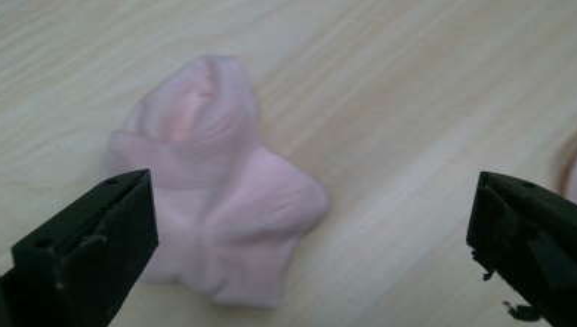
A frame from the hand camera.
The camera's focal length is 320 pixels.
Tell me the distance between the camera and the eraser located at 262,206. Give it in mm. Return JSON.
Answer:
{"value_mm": null}
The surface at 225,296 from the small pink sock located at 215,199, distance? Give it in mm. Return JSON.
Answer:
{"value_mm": 45}
